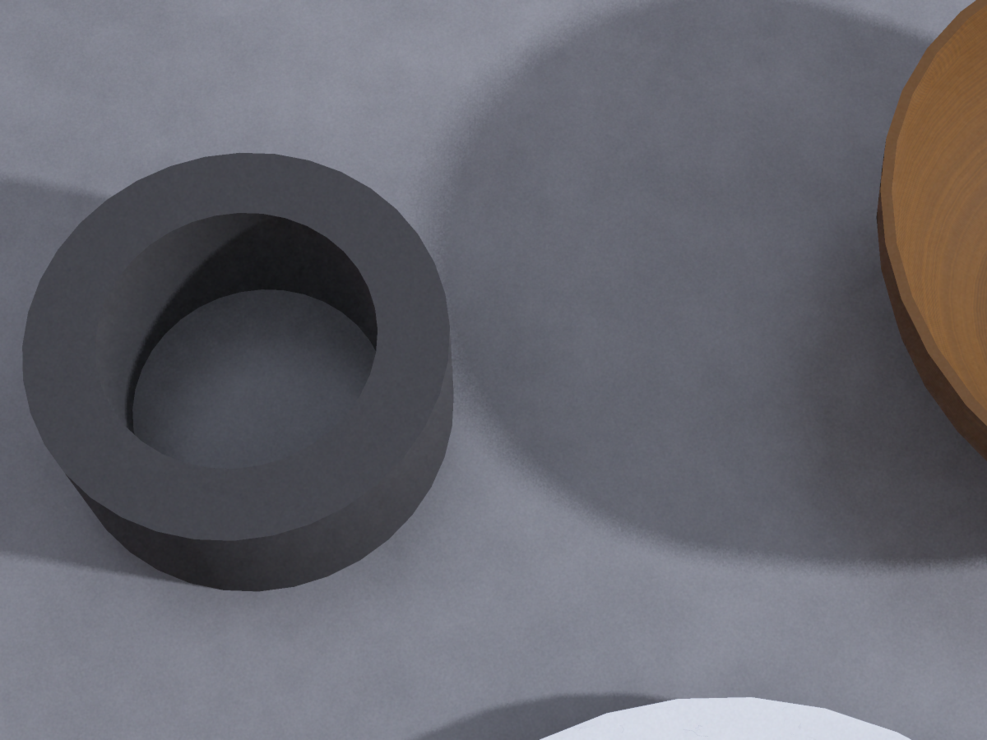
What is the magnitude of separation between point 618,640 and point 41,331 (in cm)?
17.9

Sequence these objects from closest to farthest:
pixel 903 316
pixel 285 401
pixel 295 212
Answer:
pixel 903 316 < pixel 295 212 < pixel 285 401

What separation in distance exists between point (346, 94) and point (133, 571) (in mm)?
169

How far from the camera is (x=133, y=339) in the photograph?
1.501 feet

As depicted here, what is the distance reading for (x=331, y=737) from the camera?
1.407 ft

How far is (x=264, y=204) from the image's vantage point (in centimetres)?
44.0

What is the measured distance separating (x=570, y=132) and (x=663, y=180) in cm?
3.4

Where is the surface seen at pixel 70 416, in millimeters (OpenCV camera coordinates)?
(-112, 12, 415)

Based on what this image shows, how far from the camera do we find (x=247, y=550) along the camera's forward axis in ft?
1.34

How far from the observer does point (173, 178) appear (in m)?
0.44

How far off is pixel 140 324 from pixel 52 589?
8.0 cm

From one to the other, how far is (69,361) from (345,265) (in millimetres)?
80

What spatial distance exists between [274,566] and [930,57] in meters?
0.23

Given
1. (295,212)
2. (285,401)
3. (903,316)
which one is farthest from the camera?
(285,401)

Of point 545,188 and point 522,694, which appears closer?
point 522,694

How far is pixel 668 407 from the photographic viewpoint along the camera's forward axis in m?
0.47

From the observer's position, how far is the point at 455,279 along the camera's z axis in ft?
1.59

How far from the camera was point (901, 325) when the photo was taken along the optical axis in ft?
1.36

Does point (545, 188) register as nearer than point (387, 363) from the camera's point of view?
No

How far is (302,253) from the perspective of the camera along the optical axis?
0.46 meters

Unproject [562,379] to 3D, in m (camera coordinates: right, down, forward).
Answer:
(0.021, 0.003, 0.471)

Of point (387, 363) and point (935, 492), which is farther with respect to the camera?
point (935, 492)

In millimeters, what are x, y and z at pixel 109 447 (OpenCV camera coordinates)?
(-100, 20, 411)
